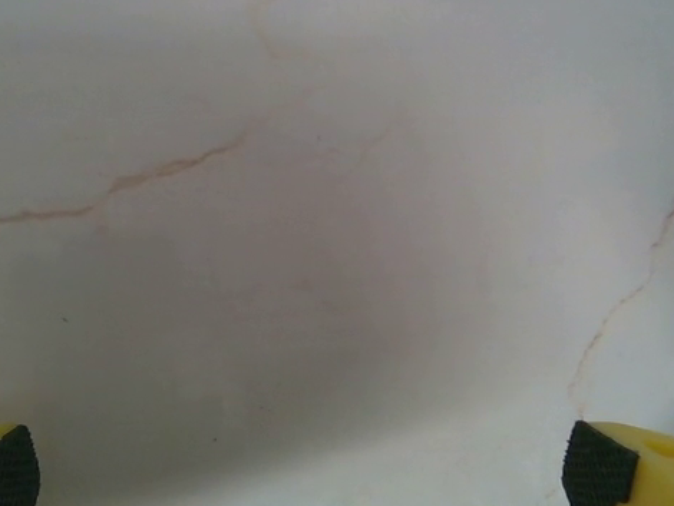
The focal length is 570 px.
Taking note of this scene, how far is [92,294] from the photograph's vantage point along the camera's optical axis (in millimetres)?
102

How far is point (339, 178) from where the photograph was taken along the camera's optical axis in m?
0.123

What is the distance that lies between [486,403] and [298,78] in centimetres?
8.5

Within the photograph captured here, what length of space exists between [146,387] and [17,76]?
6.3 cm

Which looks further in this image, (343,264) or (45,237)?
(343,264)

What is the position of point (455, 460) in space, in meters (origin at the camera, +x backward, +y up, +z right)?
(-0.130, -0.047, 0.026)

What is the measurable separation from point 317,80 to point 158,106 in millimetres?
35

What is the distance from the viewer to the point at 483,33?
0.140 meters

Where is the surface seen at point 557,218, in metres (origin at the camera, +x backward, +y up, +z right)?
(-0.145, 0.009, 0.055)

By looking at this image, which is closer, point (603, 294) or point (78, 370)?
point (78, 370)

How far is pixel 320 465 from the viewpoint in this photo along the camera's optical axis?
118mm

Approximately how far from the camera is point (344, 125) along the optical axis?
124 millimetres

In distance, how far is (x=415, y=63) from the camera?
0.432ft

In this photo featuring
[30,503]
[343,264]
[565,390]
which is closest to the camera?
[30,503]

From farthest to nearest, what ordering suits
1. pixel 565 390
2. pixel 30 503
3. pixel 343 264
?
1. pixel 565 390
2. pixel 343 264
3. pixel 30 503

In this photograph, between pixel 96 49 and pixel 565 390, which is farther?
pixel 565 390

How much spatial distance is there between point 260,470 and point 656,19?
0.160 meters

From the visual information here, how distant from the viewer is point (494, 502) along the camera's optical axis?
134 millimetres

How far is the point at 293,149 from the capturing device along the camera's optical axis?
0.119 m

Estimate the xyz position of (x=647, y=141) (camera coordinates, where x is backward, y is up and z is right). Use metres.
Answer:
(-0.159, 0.031, 0.084)

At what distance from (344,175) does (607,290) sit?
0.255 feet

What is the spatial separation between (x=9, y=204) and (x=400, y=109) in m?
0.084

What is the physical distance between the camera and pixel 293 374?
0.382 feet
